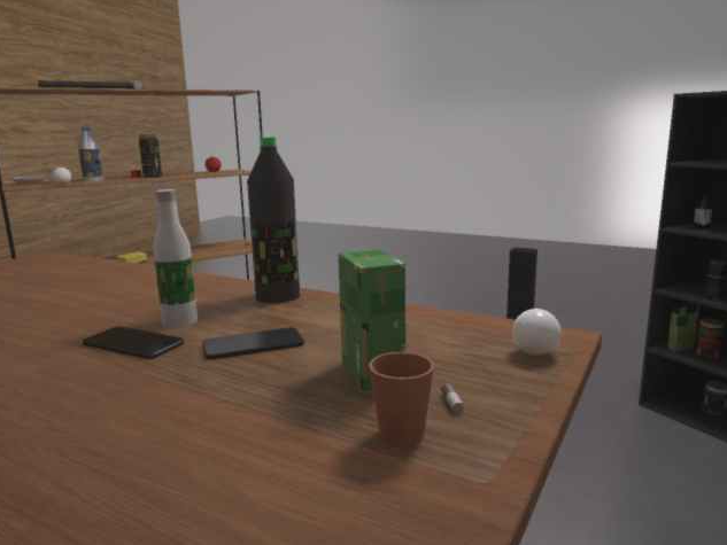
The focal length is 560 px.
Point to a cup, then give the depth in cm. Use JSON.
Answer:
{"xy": [401, 396], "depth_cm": 56.2}

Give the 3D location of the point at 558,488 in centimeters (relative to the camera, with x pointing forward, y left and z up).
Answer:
(165.8, -58.1, -64.3)

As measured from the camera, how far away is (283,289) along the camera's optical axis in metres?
1.07

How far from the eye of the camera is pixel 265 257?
105.2 centimetres

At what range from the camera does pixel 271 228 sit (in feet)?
3.40

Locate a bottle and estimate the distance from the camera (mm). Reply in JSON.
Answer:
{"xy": [173, 265], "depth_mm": 932}

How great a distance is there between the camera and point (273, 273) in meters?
1.06

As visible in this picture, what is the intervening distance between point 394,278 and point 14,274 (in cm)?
109.7

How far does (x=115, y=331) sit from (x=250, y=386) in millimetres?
329

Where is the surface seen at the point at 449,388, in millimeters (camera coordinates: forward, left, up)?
(682, -105, -142)

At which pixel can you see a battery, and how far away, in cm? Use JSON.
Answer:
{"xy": [453, 398], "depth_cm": 65.8}

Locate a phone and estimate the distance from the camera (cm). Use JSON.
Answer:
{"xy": [252, 343], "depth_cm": 85.4}

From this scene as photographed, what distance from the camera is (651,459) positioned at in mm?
1788

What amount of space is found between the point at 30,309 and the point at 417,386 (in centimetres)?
86.8

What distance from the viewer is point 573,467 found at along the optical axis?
1.76 metres

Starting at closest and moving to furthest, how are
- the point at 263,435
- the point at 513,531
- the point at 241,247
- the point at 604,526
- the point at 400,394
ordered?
the point at 513,531
the point at 400,394
the point at 263,435
the point at 604,526
the point at 241,247

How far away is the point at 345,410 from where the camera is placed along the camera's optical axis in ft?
2.18

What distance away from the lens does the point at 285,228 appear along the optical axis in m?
1.05

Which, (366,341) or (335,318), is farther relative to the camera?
(335,318)

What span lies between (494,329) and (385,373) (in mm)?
353

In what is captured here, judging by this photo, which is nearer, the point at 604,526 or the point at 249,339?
the point at 249,339
